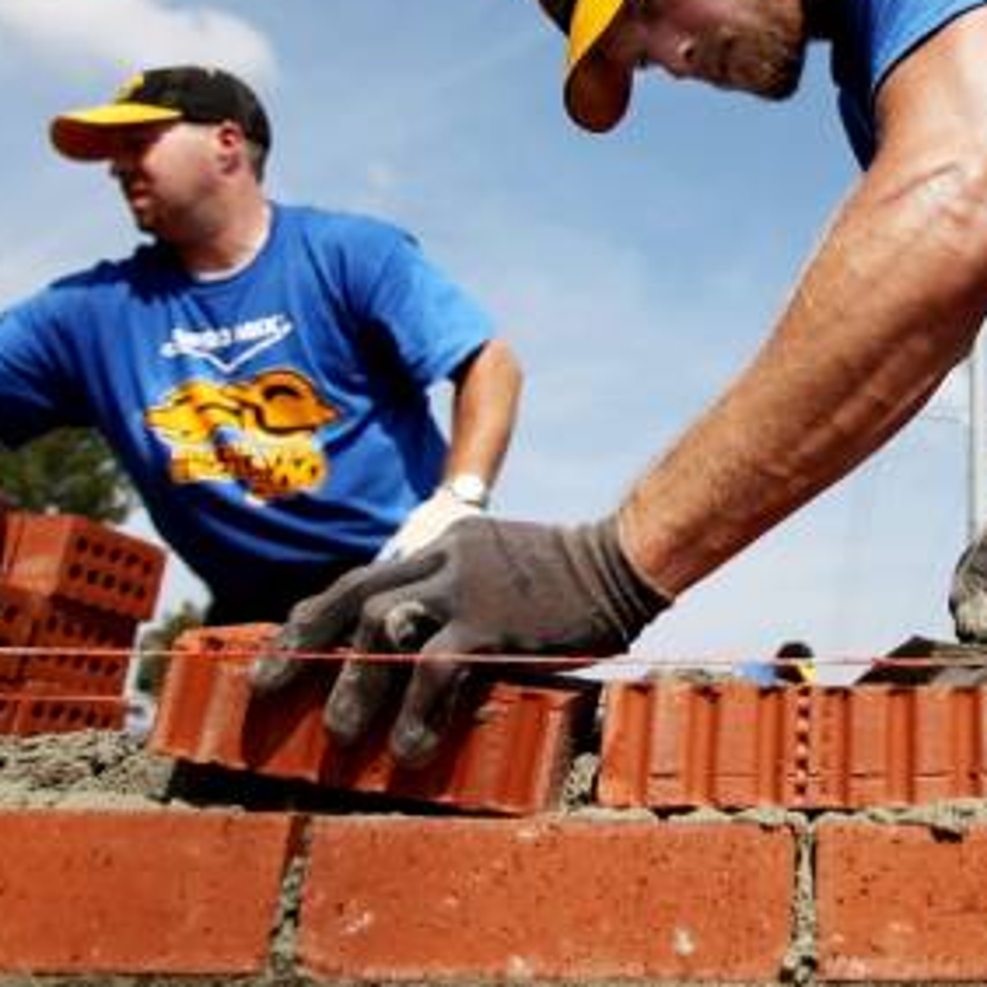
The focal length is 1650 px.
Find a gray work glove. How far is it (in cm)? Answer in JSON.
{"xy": [460, 621], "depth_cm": 79.3}
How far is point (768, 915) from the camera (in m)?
0.760
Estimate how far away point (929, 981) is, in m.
0.749
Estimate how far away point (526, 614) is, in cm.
80.8
